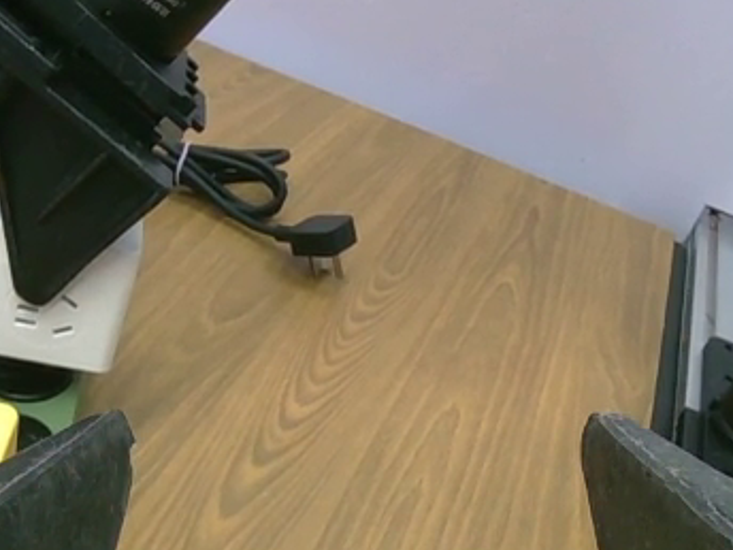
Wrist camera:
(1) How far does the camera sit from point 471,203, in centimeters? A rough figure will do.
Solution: roughly 69 centimeters
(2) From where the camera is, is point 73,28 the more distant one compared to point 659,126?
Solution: no
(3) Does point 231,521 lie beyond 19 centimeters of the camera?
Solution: yes
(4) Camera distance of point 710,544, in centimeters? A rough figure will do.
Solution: roughly 9 centimeters
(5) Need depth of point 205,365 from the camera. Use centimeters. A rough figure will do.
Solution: roughly 45 centimeters
